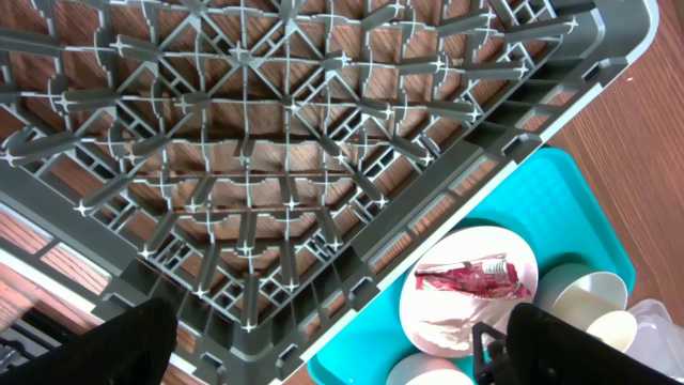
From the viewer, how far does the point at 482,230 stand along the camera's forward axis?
410 millimetres

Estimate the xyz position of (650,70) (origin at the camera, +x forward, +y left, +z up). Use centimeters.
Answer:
(41.5, -37.1, 14.8)

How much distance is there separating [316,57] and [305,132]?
70 mm

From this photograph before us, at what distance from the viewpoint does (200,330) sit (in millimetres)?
328

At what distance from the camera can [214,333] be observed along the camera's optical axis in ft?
1.120

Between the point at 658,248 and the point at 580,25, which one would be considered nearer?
the point at 580,25

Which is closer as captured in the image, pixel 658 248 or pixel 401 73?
pixel 401 73

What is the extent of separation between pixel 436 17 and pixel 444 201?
18.3cm

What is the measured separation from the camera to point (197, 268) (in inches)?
14.04

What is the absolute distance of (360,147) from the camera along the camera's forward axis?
0.355 metres

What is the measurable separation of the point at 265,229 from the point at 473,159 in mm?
221

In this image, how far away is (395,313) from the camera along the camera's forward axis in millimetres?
440

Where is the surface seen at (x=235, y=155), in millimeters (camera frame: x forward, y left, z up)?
(322, 99, 35)

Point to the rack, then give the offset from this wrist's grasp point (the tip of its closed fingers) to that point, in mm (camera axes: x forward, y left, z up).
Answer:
(267, 139), offset (239, 71, 85)

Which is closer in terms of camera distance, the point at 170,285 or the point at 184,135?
the point at 184,135

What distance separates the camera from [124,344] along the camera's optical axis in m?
0.074

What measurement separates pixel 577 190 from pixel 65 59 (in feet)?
1.834

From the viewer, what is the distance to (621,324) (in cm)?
40.6
